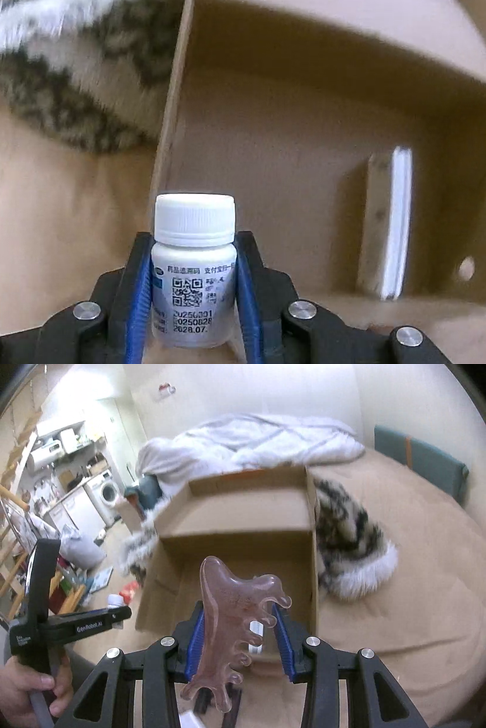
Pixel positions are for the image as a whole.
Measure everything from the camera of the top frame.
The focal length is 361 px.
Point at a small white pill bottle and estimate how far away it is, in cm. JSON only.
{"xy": [195, 264], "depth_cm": 9.6}
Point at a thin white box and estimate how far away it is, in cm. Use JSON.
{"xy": [392, 222], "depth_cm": 24.9}
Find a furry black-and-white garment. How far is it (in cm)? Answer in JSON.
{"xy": [80, 31], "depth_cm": 26.9}
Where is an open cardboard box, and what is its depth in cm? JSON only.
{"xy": [314, 31], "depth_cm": 22.0}
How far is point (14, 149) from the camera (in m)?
0.303
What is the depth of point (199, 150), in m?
0.294
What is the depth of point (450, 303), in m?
0.221
